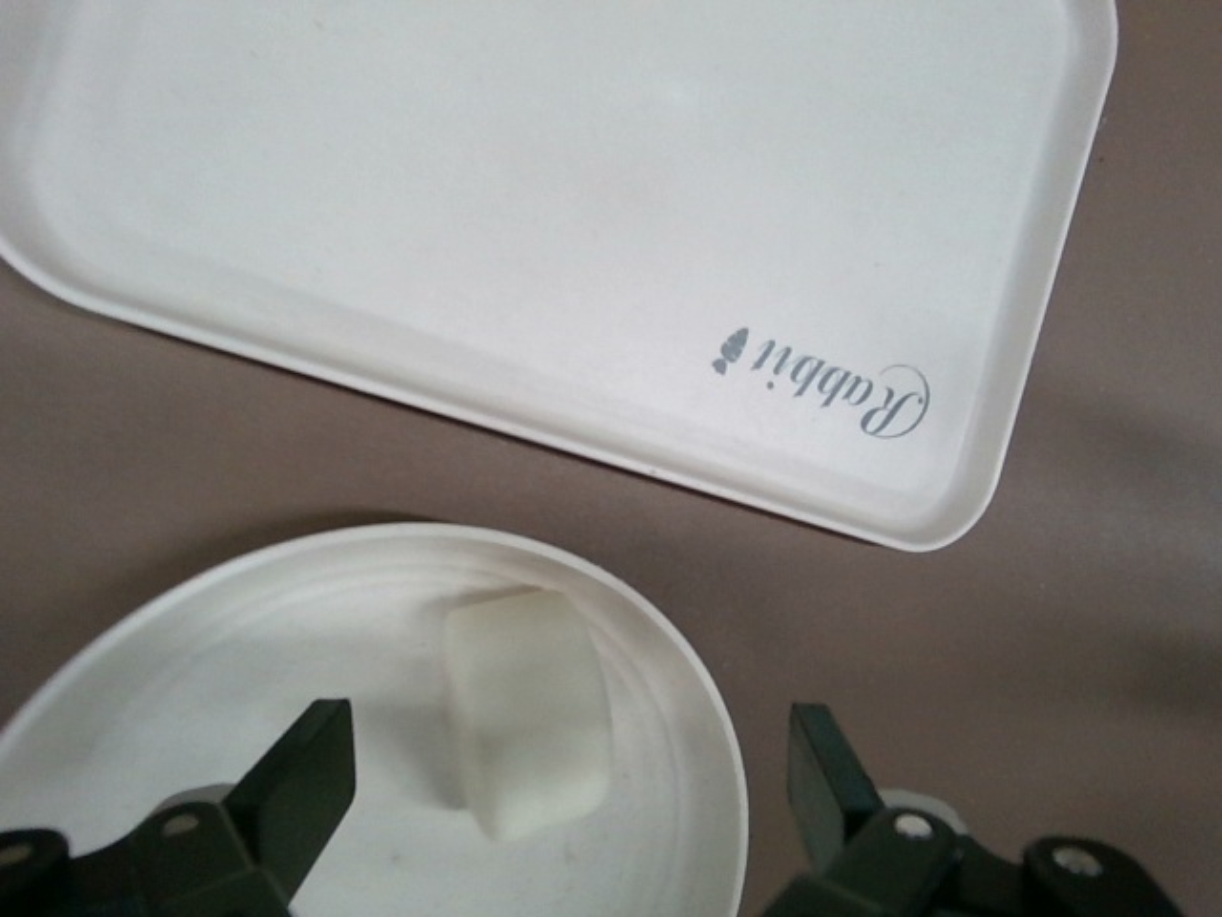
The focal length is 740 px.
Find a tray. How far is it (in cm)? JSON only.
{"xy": [480, 230], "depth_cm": 19.9}
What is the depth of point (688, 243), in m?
0.22
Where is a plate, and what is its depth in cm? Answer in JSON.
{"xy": [210, 726], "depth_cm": 18.7}
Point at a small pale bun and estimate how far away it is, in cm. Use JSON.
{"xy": [526, 738], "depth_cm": 18.0}
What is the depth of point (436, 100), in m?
0.19
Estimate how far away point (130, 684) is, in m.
0.18
